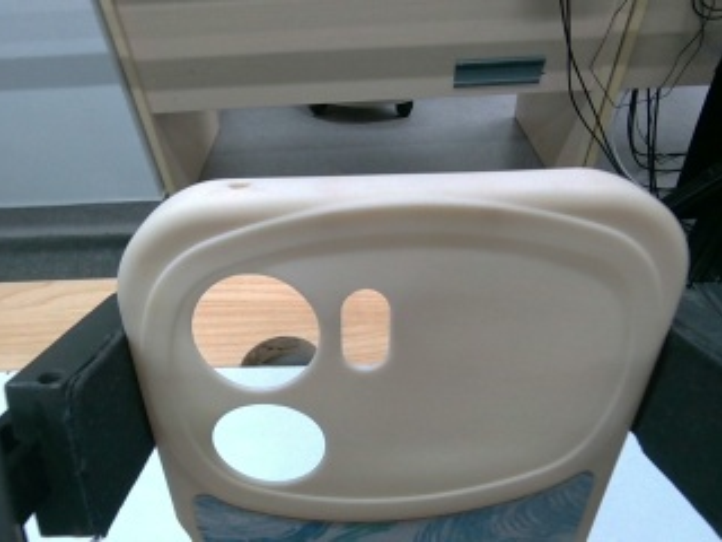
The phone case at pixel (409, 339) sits 7cm from the camera.
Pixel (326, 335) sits 7cm from the camera.
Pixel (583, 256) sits 7cm from the camera.
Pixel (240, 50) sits 116cm from the camera.
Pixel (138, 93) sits 122cm from the camera.
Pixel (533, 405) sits 8cm from the camera.
